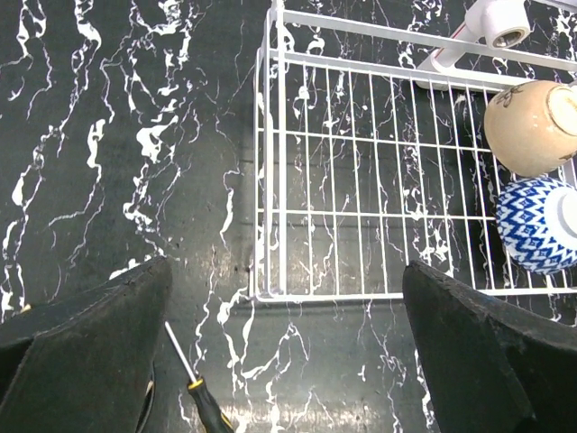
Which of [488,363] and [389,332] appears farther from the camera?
[389,332]

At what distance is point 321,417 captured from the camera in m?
0.388

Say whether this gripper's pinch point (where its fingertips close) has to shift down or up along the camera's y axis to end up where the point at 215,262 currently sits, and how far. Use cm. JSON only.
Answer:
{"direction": "down", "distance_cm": 2.7}

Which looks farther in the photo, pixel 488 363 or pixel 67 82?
pixel 67 82

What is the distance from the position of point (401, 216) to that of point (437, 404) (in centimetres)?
36.4

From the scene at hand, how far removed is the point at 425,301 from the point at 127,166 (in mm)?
353

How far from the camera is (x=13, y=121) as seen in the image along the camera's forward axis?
1.251ft

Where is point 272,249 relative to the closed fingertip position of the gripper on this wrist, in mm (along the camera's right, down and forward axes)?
(-16, 16, 266)

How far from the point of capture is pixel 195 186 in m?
0.411

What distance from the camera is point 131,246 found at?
38.2cm

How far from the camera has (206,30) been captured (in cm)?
45.7

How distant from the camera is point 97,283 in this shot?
0.366 m

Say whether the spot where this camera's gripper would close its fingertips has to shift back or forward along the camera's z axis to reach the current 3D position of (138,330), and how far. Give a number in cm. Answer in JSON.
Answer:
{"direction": "back", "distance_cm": 3.1}

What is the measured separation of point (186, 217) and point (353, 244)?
0.609 feet

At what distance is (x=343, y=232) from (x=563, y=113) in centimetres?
27.4

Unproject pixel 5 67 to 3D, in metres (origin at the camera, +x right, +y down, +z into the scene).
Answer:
(-0.284, -0.150, 0.391)

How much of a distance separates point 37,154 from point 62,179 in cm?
3.5

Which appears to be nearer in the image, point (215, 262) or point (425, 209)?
point (215, 262)

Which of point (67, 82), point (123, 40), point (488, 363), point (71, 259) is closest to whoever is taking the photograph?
point (488, 363)

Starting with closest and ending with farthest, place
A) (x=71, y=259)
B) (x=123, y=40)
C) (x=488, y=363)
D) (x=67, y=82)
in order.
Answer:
(x=488, y=363), (x=71, y=259), (x=67, y=82), (x=123, y=40)

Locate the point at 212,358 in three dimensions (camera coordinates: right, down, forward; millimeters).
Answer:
(-74, 138, 376)

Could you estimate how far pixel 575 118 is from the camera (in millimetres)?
424

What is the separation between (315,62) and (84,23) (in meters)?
0.256

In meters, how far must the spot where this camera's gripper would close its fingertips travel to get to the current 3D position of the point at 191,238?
0.268

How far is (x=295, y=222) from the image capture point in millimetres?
430

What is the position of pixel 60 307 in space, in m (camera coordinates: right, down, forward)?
(-0.056, 0.022, 0.096)

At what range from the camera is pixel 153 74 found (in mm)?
429
